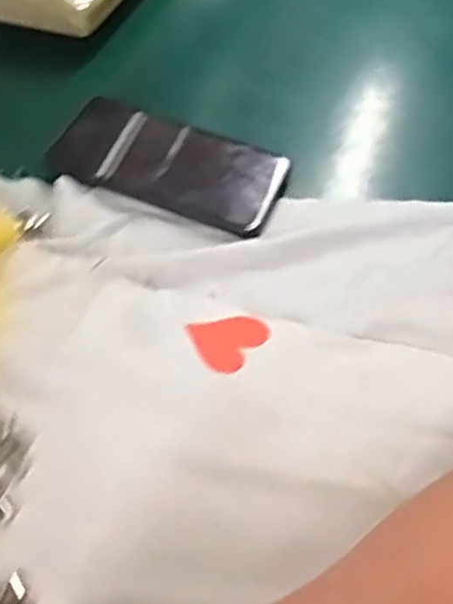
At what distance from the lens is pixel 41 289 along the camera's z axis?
0.408 metres

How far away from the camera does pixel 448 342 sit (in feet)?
1.306

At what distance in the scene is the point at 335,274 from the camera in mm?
426

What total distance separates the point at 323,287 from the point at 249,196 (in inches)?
3.49

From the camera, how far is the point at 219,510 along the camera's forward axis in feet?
1.124

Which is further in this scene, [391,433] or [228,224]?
[228,224]

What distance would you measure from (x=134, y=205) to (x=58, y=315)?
0.105m

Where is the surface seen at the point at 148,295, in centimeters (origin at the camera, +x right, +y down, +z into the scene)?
(-4.7, -0.5, 41.7)

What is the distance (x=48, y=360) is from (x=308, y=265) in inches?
6.57

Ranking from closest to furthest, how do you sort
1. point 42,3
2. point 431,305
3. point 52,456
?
point 52,456
point 431,305
point 42,3

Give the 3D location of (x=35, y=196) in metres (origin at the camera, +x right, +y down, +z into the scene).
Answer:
(-0.131, -0.073, 0.468)

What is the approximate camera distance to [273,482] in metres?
0.353

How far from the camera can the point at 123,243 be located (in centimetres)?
44.2

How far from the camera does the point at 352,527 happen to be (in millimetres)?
339

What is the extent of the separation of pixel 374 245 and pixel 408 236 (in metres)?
0.026

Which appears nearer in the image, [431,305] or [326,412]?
[326,412]

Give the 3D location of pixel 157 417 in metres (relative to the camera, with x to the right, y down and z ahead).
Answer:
(-0.037, 0.061, 0.372)

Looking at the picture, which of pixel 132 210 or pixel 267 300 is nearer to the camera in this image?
pixel 267 300

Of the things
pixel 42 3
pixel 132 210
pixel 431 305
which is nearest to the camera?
pixel 431 305

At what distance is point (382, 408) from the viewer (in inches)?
14.82

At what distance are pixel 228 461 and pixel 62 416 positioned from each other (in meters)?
0.091

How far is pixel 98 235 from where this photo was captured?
446 mm

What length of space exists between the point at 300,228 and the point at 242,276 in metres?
0.055
